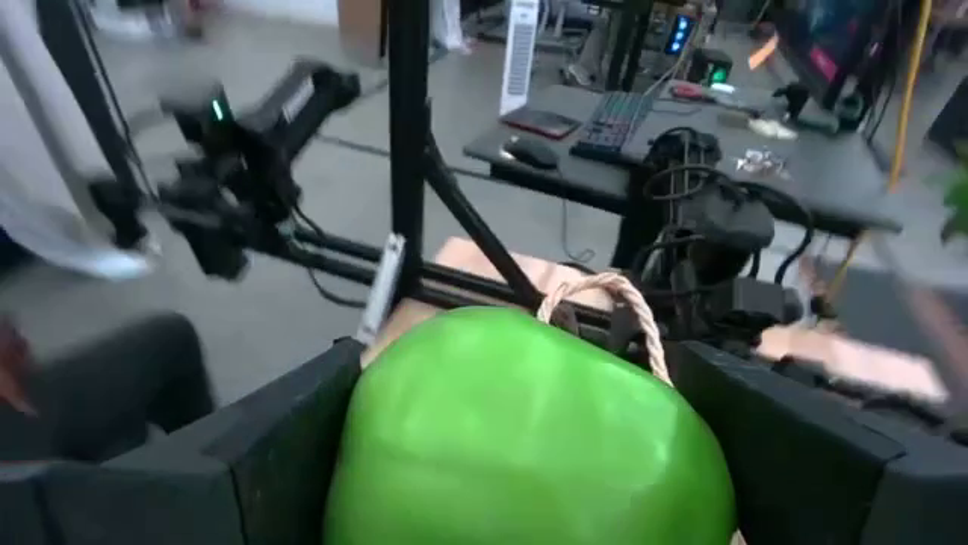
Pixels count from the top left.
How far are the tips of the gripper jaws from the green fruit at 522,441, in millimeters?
about 36 millimeters
